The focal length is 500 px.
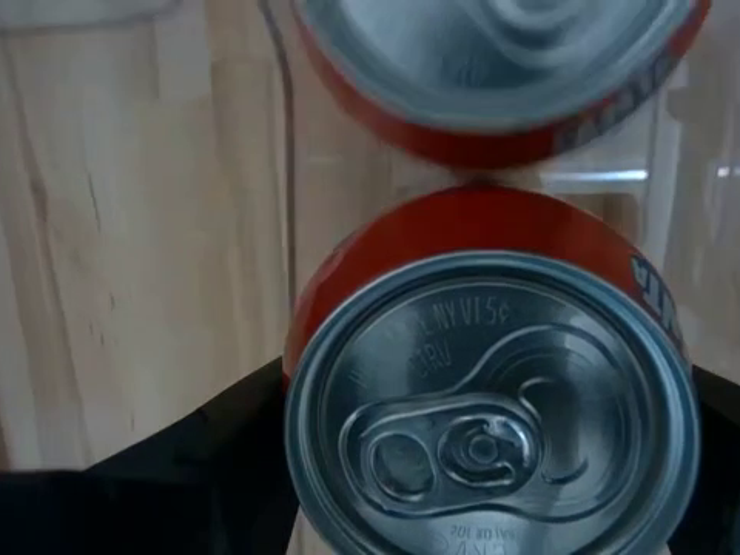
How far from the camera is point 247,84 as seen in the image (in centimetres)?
20.5

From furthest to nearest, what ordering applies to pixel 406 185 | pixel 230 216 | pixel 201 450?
1. pixel 230 216
2. pixel 406 185
3. pixel 201 450

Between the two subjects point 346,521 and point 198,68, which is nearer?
point 346,521

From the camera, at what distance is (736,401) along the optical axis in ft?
0.253

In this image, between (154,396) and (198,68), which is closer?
(198,68)

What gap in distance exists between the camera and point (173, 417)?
0.818 feet

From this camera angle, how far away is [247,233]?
0.718 feet

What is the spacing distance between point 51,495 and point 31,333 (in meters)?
0.261

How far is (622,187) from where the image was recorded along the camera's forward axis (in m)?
0.179

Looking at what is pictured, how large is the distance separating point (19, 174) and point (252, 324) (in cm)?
12.7

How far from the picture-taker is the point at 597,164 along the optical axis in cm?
17.9

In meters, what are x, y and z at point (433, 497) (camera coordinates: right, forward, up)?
(0.009, 0.072, -0.032)

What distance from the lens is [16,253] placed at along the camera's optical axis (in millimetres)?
249

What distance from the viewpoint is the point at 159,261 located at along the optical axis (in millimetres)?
232

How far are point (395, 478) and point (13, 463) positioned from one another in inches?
11.49

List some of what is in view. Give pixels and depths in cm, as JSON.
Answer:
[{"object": "red can", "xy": [491, 409], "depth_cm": 6.8}]

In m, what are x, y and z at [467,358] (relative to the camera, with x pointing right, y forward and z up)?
(0.014, 0.068, -0.011)

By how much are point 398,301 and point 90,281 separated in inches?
8.64
